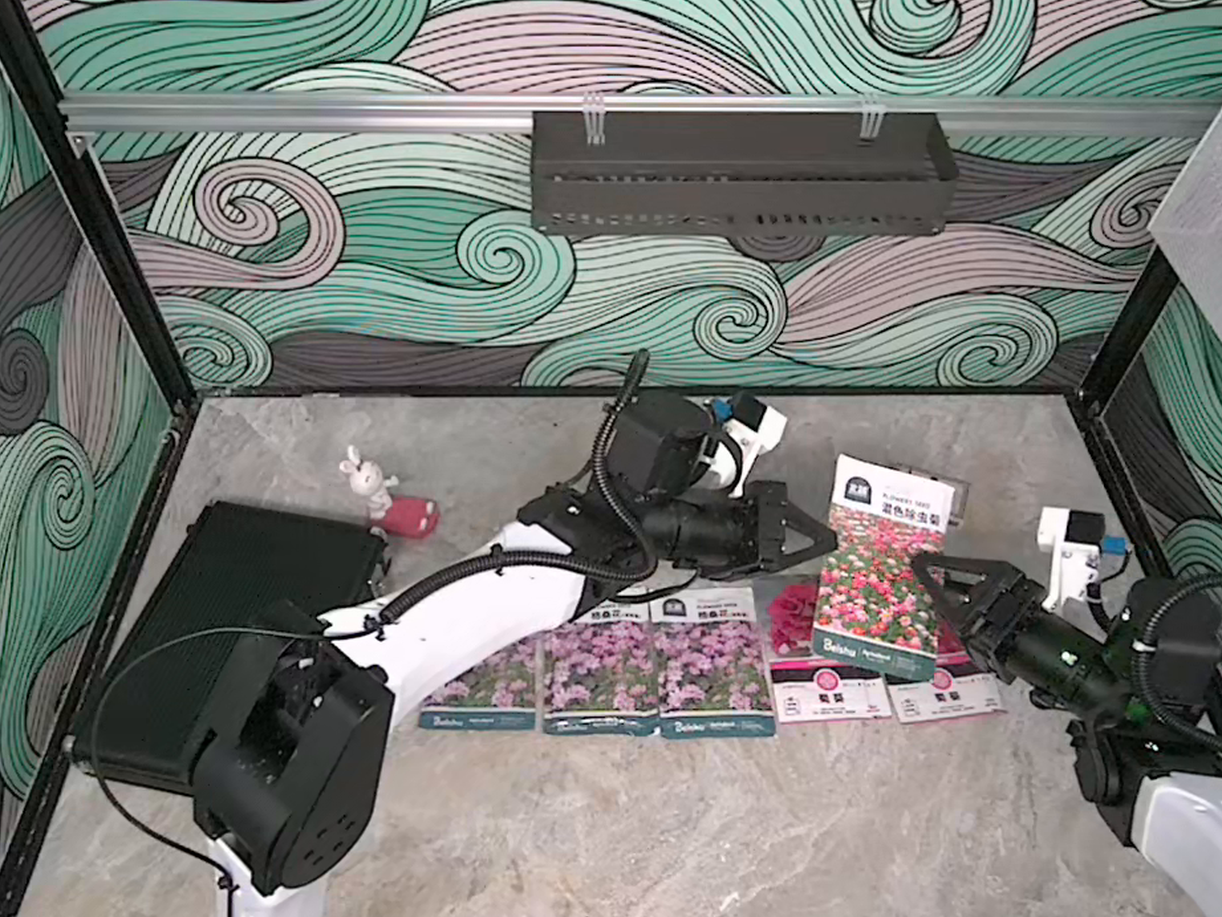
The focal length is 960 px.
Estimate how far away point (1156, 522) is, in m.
1.16
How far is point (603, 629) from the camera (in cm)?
100.6
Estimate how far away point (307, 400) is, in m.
1.25
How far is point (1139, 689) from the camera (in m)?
0.64
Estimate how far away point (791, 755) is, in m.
0.93
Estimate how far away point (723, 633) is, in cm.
100.3
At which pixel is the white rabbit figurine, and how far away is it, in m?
(368, 477), 1.047 m
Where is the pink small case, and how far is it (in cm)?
(406, 515), 110.2 cm
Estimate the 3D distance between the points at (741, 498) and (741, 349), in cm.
51.2
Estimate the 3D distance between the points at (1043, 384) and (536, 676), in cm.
78.6
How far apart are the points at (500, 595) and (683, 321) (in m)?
0.69
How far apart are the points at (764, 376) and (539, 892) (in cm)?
70.3
